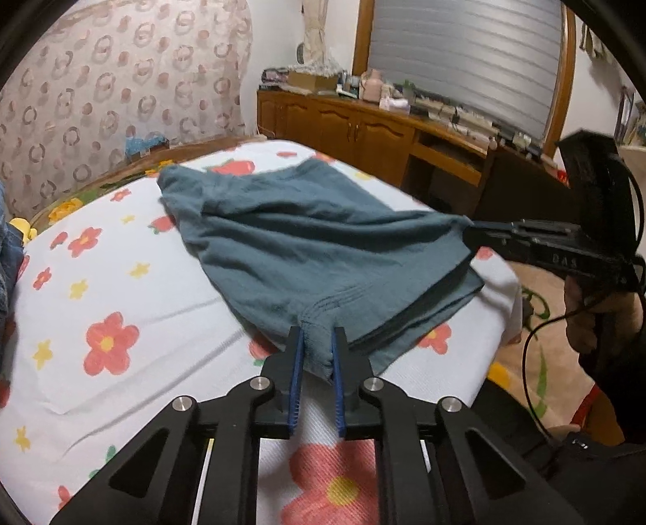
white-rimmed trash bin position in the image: not visible
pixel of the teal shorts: <306, 240>
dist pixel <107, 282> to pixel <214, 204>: 12.2 cm
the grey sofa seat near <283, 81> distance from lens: not in this picture
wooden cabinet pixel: <344, 128>
